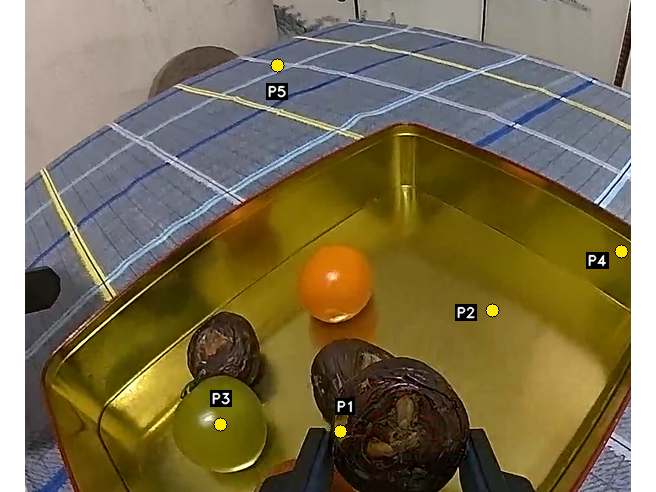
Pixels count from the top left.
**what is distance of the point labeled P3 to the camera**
Roughly 13.6 centimeters.

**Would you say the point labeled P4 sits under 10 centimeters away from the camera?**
No.

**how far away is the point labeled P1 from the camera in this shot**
Roughly 10.0 centimeters.

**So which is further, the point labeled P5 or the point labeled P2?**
The point labeled P5.

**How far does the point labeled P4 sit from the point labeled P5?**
Roughly 48.7 centimeters.

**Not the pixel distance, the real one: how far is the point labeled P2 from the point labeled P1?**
Roughly 11.8 centimeters.

